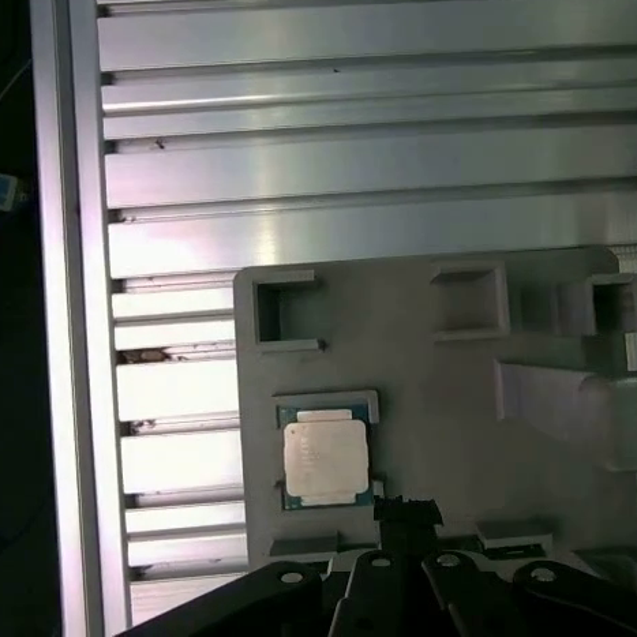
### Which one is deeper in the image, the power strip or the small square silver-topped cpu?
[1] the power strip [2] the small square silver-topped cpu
1

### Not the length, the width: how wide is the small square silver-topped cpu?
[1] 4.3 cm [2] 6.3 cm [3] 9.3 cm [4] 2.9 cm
1

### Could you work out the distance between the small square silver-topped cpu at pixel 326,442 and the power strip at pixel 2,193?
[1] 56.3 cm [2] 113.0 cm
2

